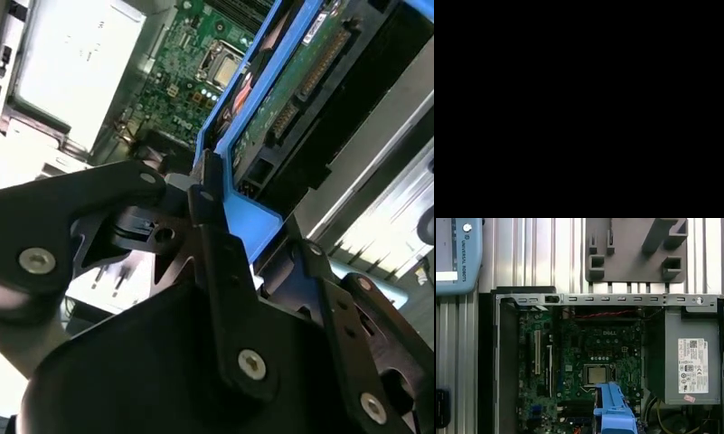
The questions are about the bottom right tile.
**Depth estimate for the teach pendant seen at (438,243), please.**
499 mm

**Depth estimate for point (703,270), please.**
491 mm

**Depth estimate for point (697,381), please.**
322 mm

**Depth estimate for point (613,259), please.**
499 mm

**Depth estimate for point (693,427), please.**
451 mm

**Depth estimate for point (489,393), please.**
327 mm

